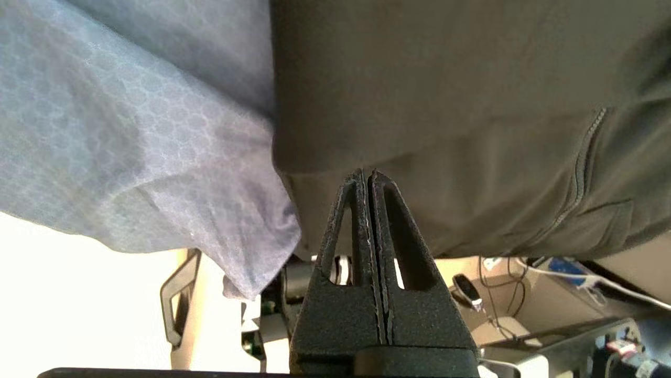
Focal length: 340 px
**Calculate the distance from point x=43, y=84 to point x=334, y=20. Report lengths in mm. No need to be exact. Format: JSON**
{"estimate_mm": 121}

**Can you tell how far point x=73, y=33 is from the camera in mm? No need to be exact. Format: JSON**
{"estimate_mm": 124}

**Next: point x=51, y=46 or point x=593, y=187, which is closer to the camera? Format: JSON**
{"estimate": "point x=51, y=46"}

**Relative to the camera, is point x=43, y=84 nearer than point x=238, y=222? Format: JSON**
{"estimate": true}

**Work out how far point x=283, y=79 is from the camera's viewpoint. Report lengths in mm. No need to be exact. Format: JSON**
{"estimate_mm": 152}

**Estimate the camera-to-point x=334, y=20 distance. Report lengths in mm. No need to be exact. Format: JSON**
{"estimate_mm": 139}

